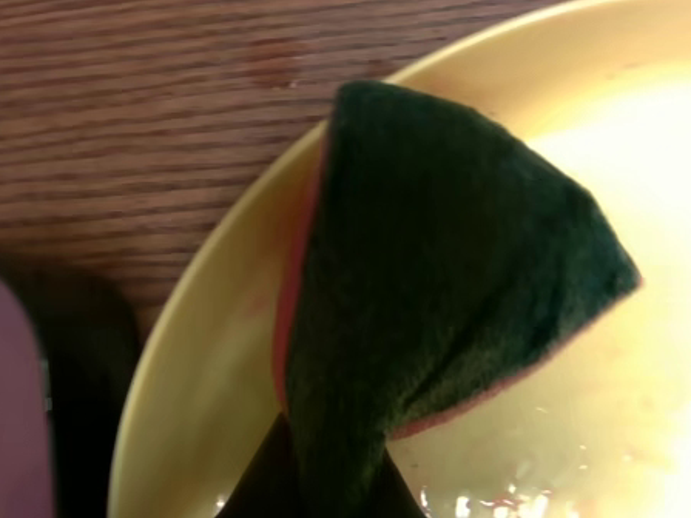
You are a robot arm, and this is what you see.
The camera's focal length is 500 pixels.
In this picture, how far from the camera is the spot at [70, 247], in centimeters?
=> Depth: 12 cm.
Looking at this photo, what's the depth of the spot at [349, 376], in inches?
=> That's 3 in.
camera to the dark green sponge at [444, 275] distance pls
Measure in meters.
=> Somewhere near 0.07 m.
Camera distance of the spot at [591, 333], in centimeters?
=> Somewhere near 10 cm.
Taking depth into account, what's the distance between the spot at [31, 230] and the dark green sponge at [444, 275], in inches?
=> It's about 4 in.
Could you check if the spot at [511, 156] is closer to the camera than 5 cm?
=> No.
